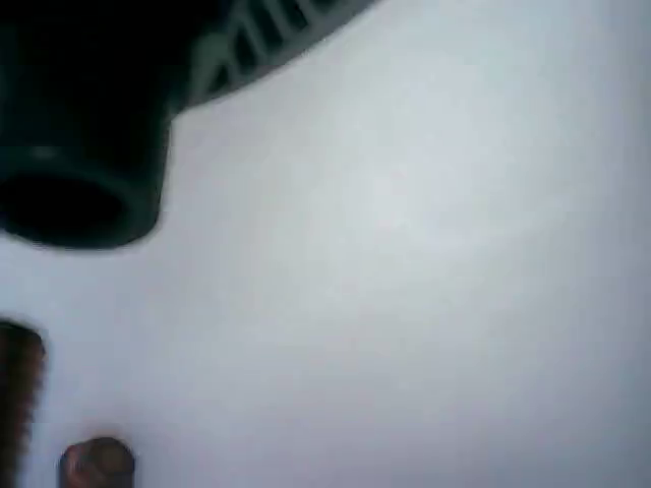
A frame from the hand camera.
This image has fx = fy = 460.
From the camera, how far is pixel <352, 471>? That's 203 mm.
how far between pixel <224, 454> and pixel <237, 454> Around 6 mm.
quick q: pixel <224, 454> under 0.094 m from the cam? No
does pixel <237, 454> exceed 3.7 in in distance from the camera Yes
